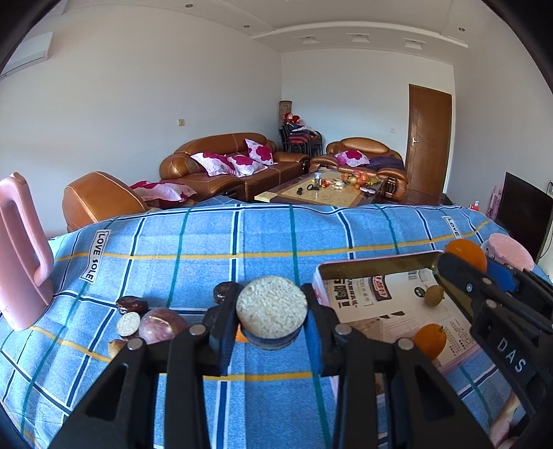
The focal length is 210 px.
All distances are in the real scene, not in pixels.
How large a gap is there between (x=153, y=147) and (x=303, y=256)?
8.024 feet

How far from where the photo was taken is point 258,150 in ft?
9.318

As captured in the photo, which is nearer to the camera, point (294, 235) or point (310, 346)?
point (310, 346)

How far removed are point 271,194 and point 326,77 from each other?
344.7 cm

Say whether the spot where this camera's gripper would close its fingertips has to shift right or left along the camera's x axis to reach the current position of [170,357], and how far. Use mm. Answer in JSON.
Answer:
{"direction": "left", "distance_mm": 35}

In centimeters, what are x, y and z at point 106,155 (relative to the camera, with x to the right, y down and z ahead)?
(-165.5, -81.5, 154.0)

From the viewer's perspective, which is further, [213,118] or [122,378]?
[213,118]

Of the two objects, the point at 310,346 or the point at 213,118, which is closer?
the point at 310,346

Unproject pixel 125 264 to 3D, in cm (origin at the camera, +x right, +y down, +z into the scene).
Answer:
(-20.9, 4.0, 25.3)

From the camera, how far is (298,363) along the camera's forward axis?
0.163m

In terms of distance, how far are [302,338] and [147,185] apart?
4.851ft

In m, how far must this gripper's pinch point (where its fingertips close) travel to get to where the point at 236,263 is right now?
0.142

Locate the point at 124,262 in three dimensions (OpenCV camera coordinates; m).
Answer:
(-0.213, 0.038, 0.253)

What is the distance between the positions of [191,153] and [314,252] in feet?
7.768

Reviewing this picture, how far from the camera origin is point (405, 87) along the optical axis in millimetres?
2559

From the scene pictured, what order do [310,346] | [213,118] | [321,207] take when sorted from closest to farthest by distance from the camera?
[310,346]
[321,207]
[213,118]

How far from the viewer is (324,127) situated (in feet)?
12.115

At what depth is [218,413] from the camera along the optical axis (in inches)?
4.61

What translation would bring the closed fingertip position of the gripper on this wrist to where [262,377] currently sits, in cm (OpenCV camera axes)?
(-0.6, 8.5, 2.0)

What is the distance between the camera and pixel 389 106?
2909mm

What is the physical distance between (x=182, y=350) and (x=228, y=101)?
11.245 ft

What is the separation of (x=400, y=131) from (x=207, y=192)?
140.79 inches

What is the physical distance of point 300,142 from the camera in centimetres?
349.9

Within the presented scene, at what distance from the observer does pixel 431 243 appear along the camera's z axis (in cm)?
27.4

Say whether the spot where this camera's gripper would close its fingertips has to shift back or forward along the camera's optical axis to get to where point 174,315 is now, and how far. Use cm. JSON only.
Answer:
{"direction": "forward", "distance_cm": 3.4}

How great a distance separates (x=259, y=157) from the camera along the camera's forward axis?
277.9 cm

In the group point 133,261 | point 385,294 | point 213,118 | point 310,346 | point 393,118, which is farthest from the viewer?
point 393,118
